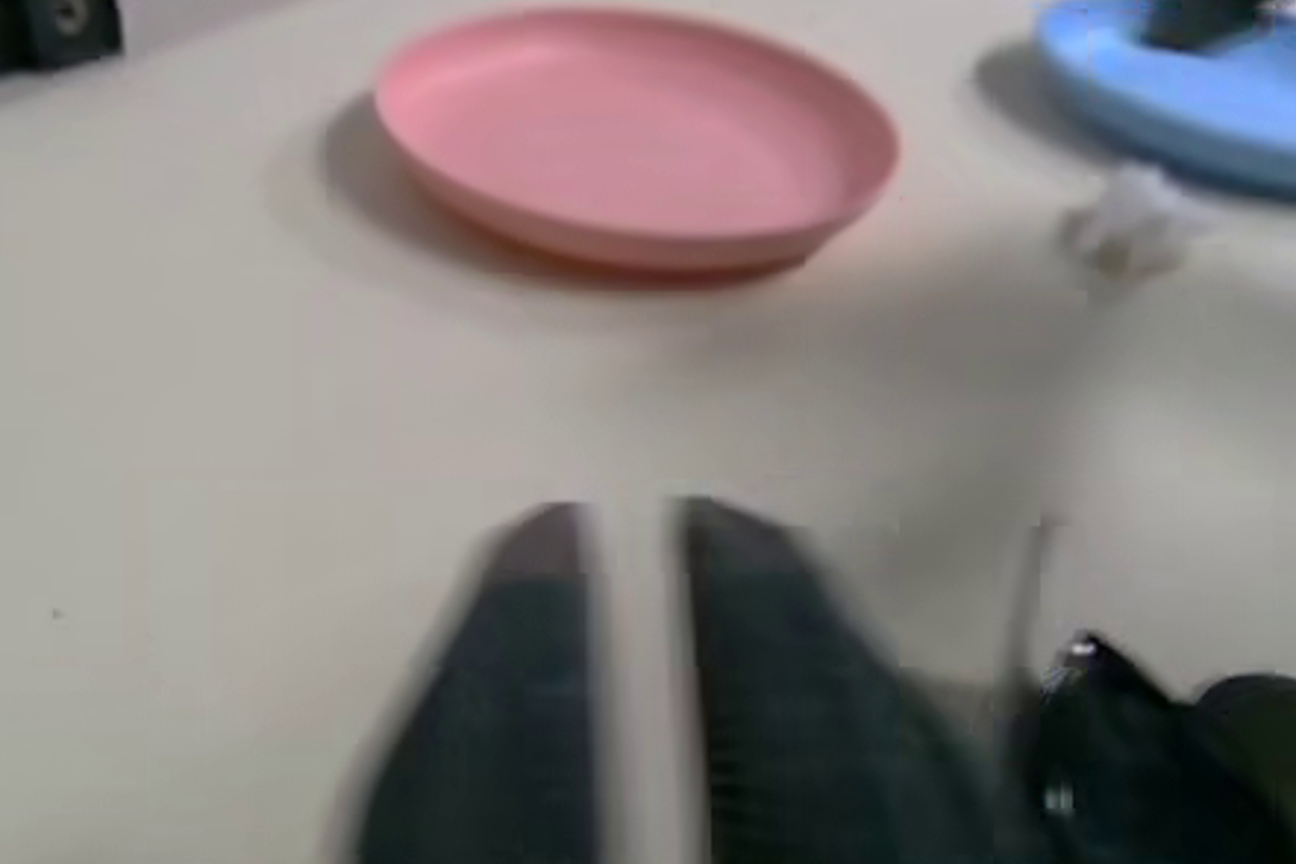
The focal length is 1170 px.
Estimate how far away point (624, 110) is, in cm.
45.5
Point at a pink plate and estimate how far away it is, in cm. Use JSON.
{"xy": [636, 139], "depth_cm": 43.6}
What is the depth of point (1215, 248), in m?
0.414
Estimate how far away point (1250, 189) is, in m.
0.455
